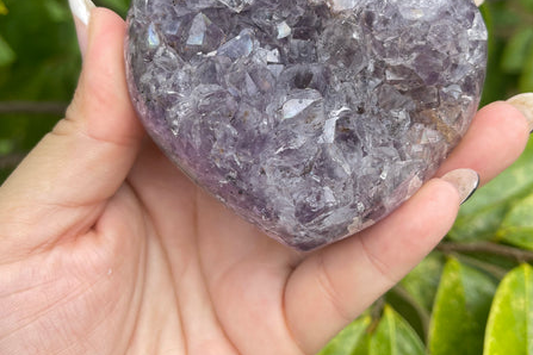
- Give the 3D distance separating point 444,26 and the amethyst heart seen at 304,73. Use cm.
= 4
- Could you estimate how far the amethyst heart is from the camera, in cm?
= 32
- How far from point 223,323 is point 363,234, in cm?
= 5
- What distance separates point 363,234 from the camera, in cm?
= 33
- For this image, determine the depth of point 223,323. Use cm.
= 34
- Depth reading at point 444,26, in cm?
= 32
